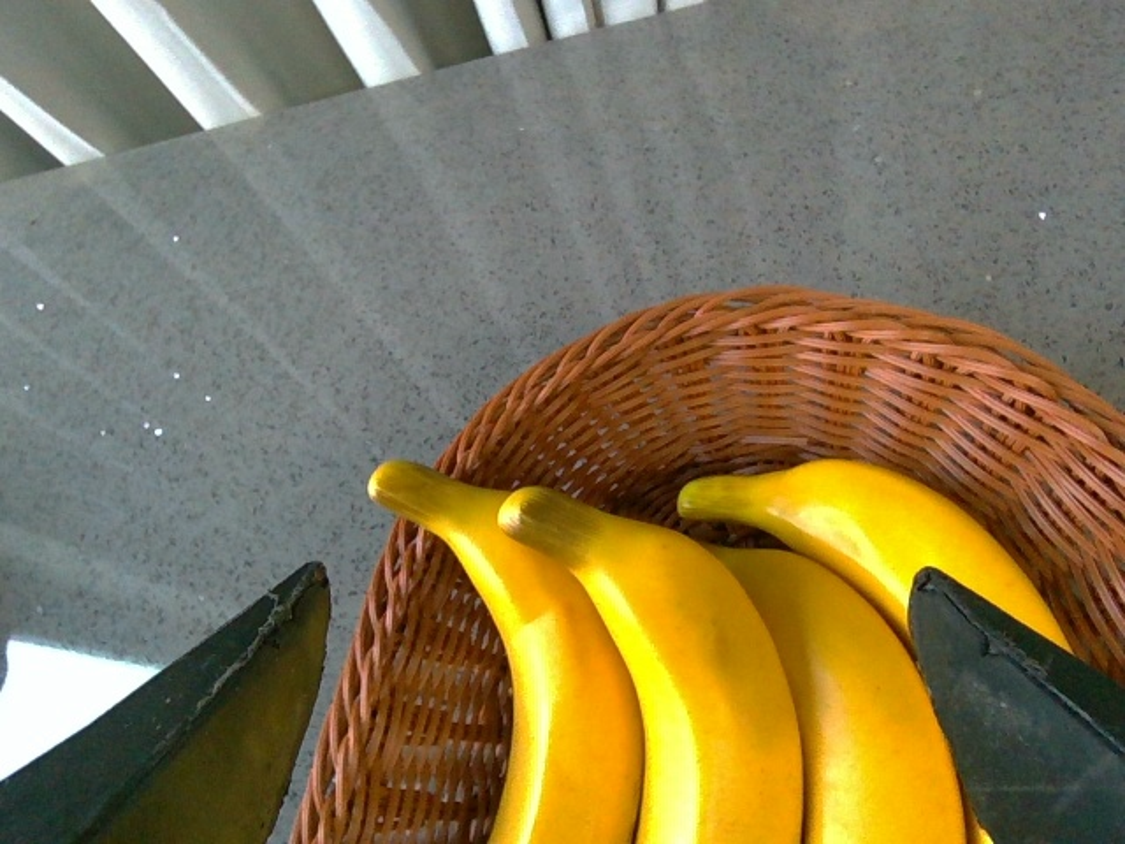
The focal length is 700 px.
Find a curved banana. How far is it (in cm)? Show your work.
Pixel: (865, 519)
Endpoints: (861, 592), (922, 483)
Size in pixels = √((922 − 861)² + (592 − 483)²) = 125 px
Actual size ≈ 3.7 cm
Depth = focal length × actual size ÷ size in pixels = 700 × 3.7 ÷ 125 = 20.7 cm
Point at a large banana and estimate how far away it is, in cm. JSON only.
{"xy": [572, 786], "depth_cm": 18.9}
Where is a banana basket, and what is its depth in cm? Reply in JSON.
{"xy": [756, 378], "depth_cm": 23.9}
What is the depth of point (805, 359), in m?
0.229
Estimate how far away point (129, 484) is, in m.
0.368
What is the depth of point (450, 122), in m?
0.439
